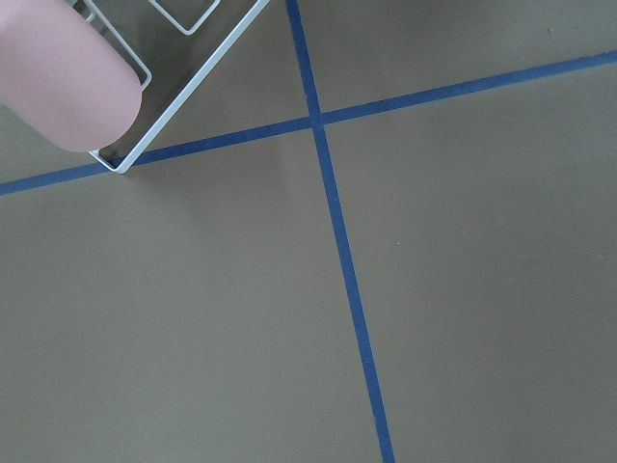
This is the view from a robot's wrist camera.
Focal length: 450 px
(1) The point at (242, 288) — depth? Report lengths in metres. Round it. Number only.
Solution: 0.38
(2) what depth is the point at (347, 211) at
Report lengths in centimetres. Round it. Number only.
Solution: 37
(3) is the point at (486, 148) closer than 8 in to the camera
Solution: no
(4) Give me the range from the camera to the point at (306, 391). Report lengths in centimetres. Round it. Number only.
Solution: 37
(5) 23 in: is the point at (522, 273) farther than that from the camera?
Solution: no
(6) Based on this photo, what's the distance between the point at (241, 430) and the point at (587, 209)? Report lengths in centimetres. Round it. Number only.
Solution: 34
